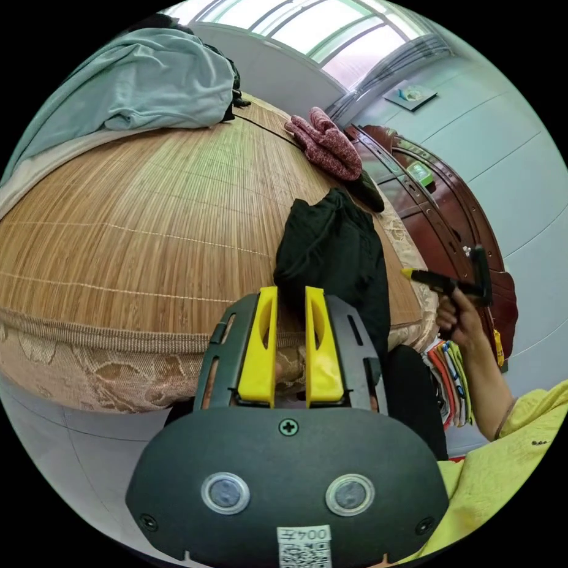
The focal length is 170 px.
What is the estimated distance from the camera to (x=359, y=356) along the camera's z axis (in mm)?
72

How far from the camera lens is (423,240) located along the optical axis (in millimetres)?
864

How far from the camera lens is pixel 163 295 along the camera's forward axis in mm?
148

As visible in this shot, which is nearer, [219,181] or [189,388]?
[189,388]

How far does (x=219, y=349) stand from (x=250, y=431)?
0.138ft

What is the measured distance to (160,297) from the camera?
0.146m

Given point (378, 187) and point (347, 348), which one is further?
point (378, 187)

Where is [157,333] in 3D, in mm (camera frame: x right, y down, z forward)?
(-116, 43, 129)

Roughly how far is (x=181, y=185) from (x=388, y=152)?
6.116ft

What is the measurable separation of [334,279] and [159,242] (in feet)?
0.912

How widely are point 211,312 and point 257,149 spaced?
20.20 inches

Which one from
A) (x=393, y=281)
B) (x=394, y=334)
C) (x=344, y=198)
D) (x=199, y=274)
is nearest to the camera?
(x=199, y=274)

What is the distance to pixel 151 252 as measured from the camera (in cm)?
15.8

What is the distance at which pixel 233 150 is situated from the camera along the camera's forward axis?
1.180 ft

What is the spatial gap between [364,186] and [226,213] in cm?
86.1

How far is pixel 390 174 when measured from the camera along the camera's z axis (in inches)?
43.59

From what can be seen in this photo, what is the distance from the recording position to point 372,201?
873mm

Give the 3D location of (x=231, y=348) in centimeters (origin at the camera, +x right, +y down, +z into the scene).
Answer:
(-2.5, 3.0, 7.6)

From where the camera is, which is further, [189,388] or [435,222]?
[435,222]

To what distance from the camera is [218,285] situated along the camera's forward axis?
18.9cm

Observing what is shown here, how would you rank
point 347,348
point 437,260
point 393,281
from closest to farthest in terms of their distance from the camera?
point 347,348, point 393,281, point 437,260

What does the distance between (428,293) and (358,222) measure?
61.4 centimetres

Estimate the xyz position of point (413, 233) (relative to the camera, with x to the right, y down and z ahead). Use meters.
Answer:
(0.835, -0.340, 0.912)
